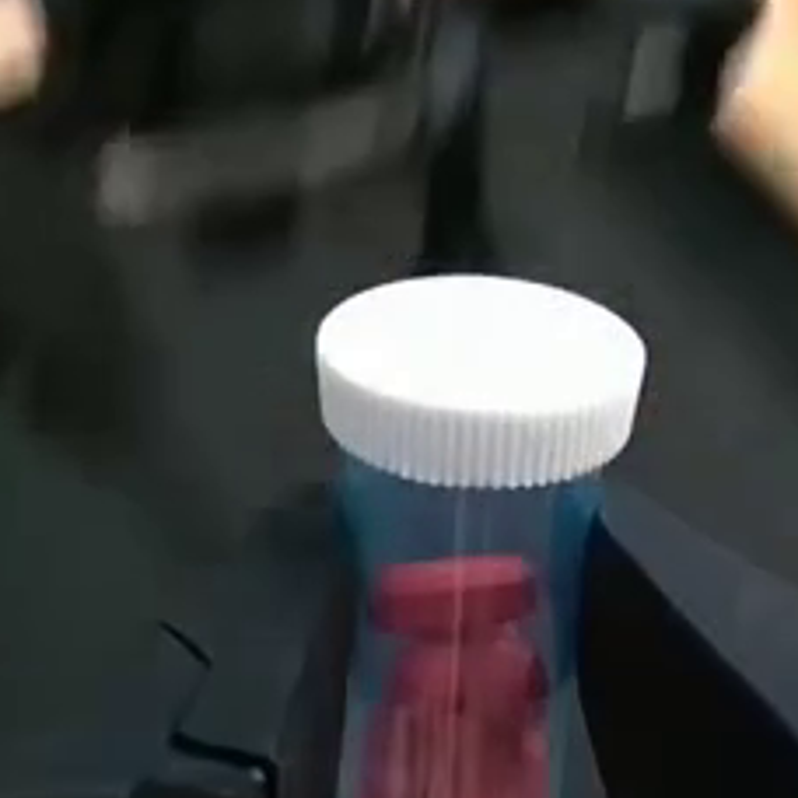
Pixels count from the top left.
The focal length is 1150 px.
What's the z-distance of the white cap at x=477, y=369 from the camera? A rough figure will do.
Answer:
approximately 9 cm
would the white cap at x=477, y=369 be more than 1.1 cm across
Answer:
yes
